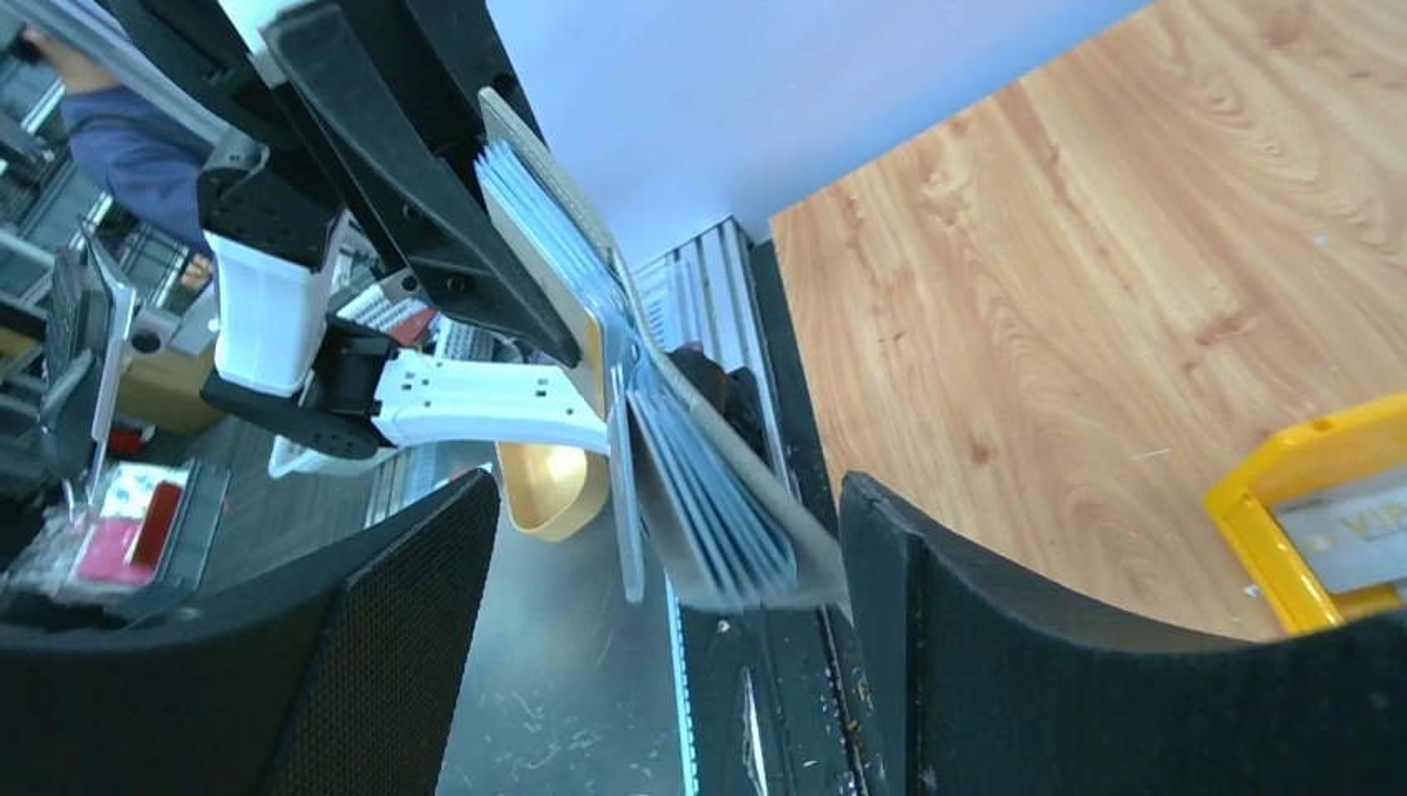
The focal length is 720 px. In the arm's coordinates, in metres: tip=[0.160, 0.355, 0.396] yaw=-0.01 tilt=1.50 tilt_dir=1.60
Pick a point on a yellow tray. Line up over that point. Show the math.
Yellow tray: at (1346, 446)
Spot straight below the gripper: (1019, 749)
Offset right in the picture ≈ 0.193 m
Offset up in the picture ≈ 0.109 m
Picture right, in the arm's axes = (cos(yaw), sin(yaw)) = (cos(-0.01), sin(-0.01)) = (1.000, -0.010)
Picture up, in the arm's axes = (-sin(yaw), cos(yaw)) = (0.010, 1.000)
Move = offset right × picture right + offset up × picture up = 0.193 × (1.000, -0.010) + 0.109 × (0.010, 1.000) = (0.194, 0.107) m
Target = tip + move = (0.160, 0.355) + (0.194, 0.107) = (0.354, 0.462) m
Length of the move = √(0.194² + 0.107²) = 0.222 m
Already lined up (within 0.02 m)? 0.222 ≥ 0.02, so no
